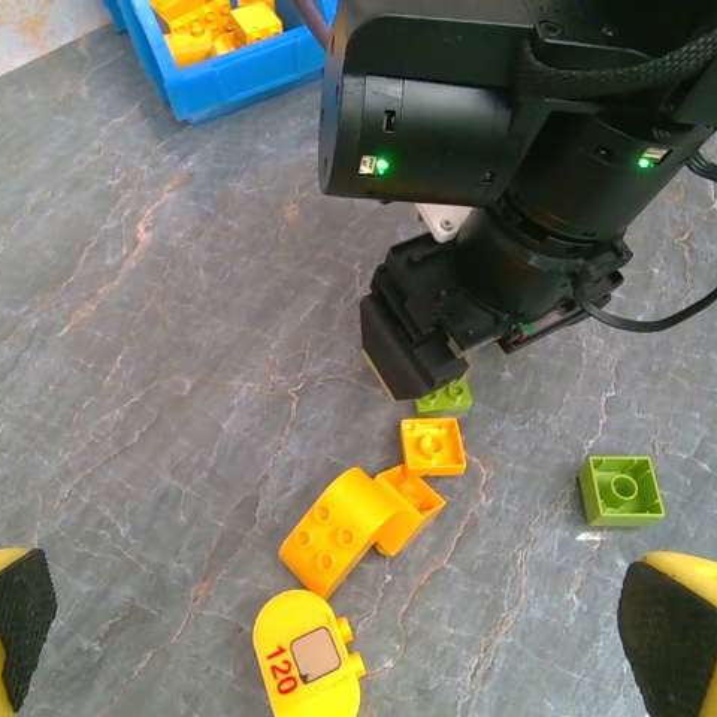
Should a hand pushing the orange square toward the gripper rest on its left side, camera's view?
no

If the orange curved brick located at (339, 531) and the green square brick located at (622, 489) swapped places, would the orange curved brick located at (339, 531) end up farther right in the picture?
yes

If every pixel's x is replaced by image width minus x, does the orange curved brick located at (339, 531) then sit to the left or right of the green square brick located at (622, 489)?
right

From the wrist camera's view, on which side of the gripper, left or right, could another object sit without sharing the orange square's side?
left

